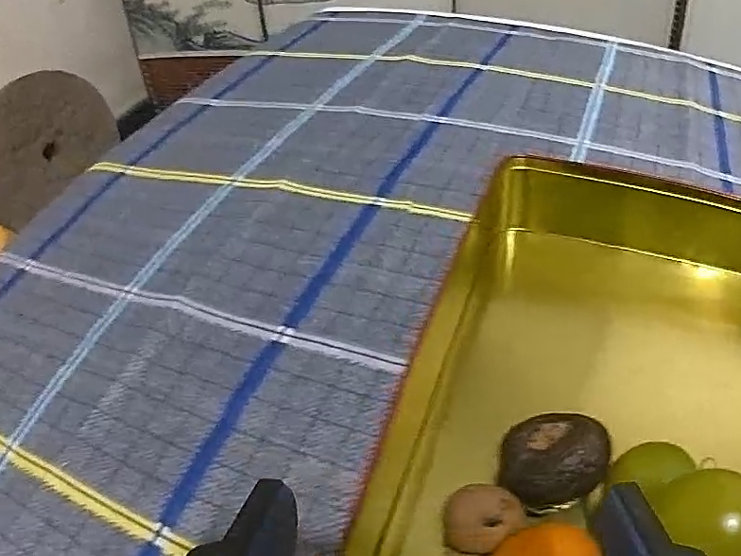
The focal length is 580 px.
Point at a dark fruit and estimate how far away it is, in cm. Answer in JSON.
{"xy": [555, 459], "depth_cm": 18.8}
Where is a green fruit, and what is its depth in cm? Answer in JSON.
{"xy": [713, 510], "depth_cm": 13.9}
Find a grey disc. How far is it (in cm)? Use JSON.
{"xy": [45, 126], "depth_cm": 117.6}
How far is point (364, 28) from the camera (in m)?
0.547
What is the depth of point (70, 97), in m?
1.220
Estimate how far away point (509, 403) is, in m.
0.236
